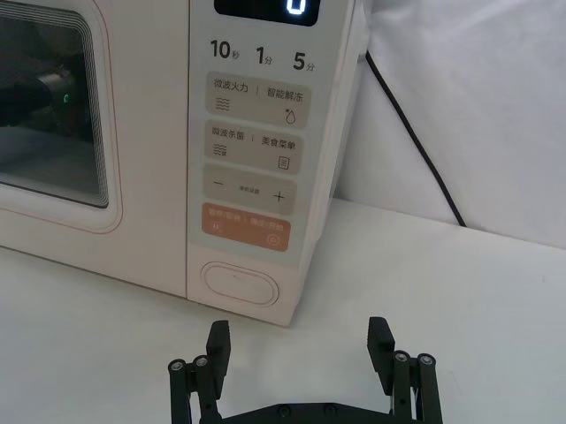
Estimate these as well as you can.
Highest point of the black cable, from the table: 19 cm
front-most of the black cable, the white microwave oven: the white microwave oven
